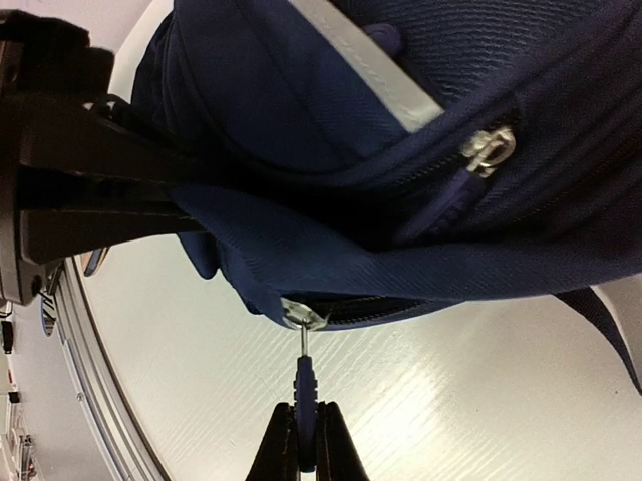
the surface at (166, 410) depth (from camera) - 26.3 cm
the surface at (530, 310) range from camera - 14.1 cm
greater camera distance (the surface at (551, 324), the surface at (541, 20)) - The surface at (551, 324)
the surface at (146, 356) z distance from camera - 28.6 cm
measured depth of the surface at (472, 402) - 14.7 cm
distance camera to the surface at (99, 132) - 8.3 cm
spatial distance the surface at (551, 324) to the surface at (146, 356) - 31.5 cm
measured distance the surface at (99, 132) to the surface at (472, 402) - 19.1 cm
